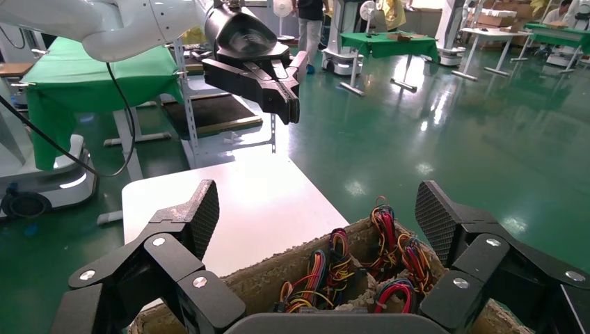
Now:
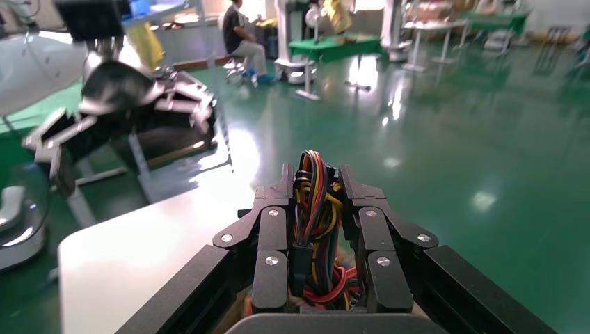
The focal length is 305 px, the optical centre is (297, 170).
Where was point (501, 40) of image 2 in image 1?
[566, 56]
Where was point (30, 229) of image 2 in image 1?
[85, 175]
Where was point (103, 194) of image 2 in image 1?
[148, 155]
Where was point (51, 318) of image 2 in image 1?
[94, 257]
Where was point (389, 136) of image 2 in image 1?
[426, 141]
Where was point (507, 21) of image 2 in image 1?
[577, 38]
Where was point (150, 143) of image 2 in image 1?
[200, 112]
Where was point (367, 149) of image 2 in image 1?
[406, 149]
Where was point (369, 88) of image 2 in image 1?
[414, 89]
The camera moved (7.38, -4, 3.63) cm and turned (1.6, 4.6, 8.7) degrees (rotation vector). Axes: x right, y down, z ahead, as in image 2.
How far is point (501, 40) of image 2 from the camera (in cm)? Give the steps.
Match in image 1: (566, 56)
Lens distortion: small
Corrected for the turn = (566, 56) rotated by (-1.6, -4.6, -8.7) degrees = (505, 38)
Parallax in x = 505 - 501 = 4 px, too small to triangulate
Depth by eye ≈ 475.0 cm
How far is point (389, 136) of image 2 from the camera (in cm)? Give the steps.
Match in image 1: (426, 141)
Lens distortion: small
Corrected for the turn = (426, 141) rotated by (-1.6, -4.6, -8.7) degrees = (393, 134)
Parallax in x = 393 - 389 = 4 px, too small to triangulate
Depth by eye ≈ 260.6 cm
